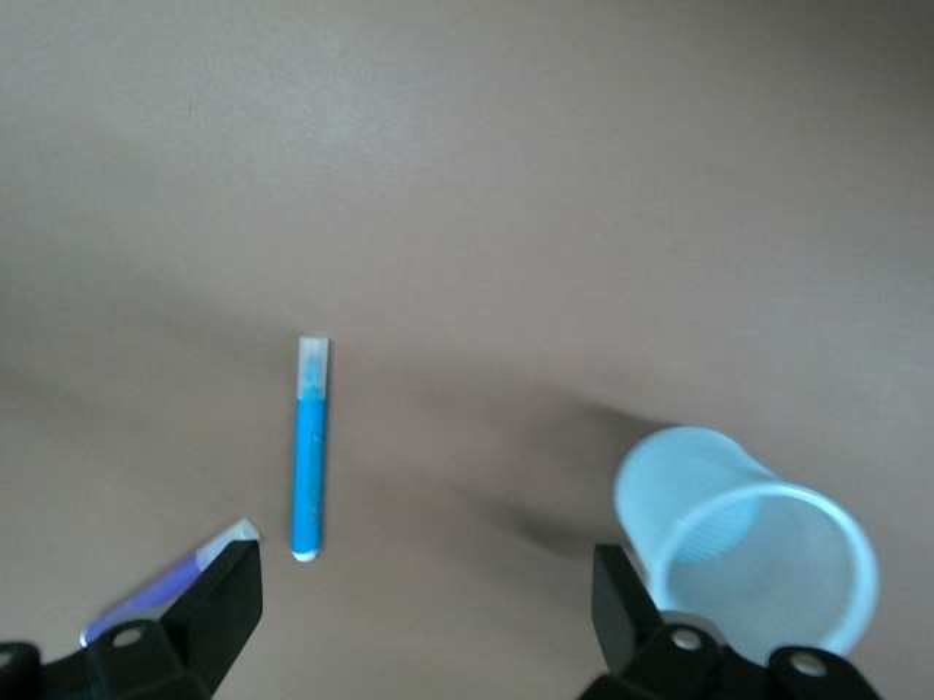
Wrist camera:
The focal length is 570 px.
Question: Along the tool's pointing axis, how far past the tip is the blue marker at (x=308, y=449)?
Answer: About 15.4cm.

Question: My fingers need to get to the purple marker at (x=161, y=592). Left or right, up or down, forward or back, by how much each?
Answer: Shift 17.4cm left, 10.4cm down and 16.3cm forward.

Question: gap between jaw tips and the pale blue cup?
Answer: Approximately 22.6cm.

